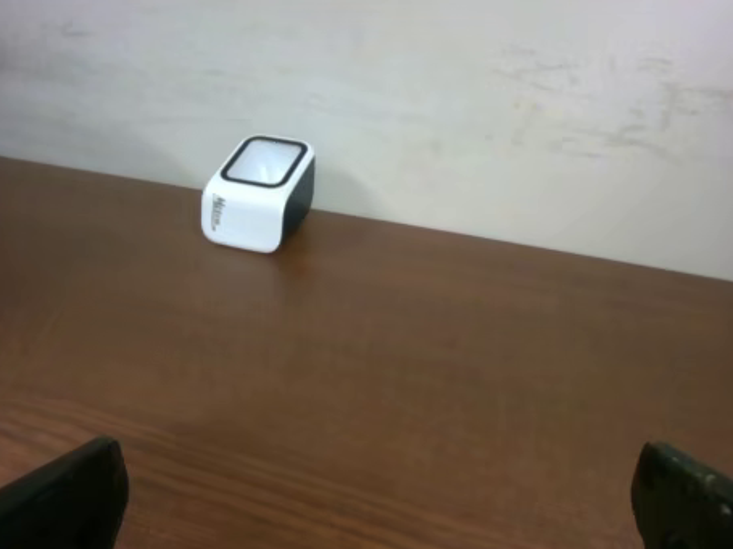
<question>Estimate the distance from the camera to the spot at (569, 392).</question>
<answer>391 mm</answer>
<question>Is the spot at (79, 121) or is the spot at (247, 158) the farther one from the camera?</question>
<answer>the spot at (79, 121)</answer>
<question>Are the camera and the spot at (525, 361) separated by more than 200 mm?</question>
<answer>yes</answer>
